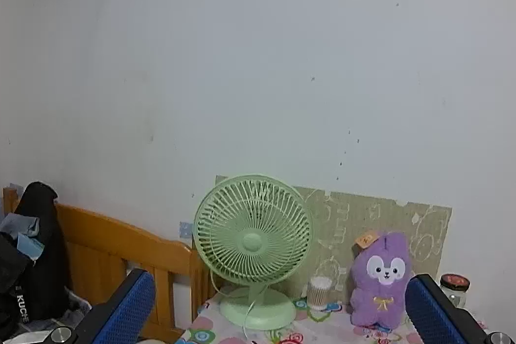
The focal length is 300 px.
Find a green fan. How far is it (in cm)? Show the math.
Pixel: (252, 224)
Endpoints: (194, 238), (301, 262)
Size in the image = sqrt((301 - 194)^2 + (262 - 238)^2) = 110 px
Real size: about 20.6 cm
Distance from the camera = focal length * real size / size in the image = 300 * 20.6 / 110 = 56.2 cm
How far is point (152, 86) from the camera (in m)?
0.735
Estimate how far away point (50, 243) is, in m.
0.683
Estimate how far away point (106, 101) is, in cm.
76.1
